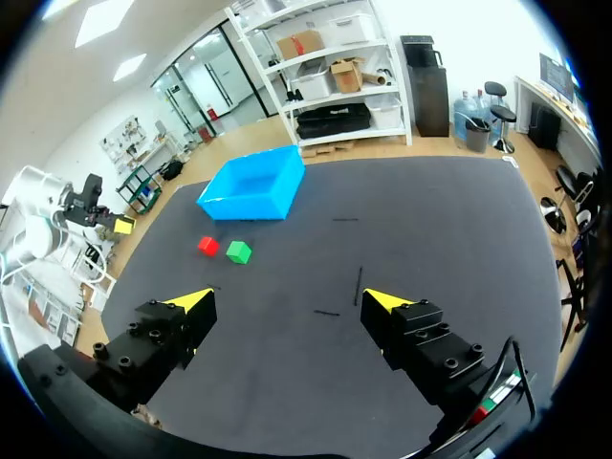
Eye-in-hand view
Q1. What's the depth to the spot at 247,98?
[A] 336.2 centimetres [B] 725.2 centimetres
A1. A

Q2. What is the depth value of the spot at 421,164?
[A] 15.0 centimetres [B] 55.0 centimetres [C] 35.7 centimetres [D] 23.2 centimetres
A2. C

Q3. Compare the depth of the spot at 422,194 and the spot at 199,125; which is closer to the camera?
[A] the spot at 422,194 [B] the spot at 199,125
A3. A

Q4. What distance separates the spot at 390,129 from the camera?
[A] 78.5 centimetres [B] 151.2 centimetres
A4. B

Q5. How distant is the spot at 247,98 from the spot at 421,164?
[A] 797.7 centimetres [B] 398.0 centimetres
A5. B

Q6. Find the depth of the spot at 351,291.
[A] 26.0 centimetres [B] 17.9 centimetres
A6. A

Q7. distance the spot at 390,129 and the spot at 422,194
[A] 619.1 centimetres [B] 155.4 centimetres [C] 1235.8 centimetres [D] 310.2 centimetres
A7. B

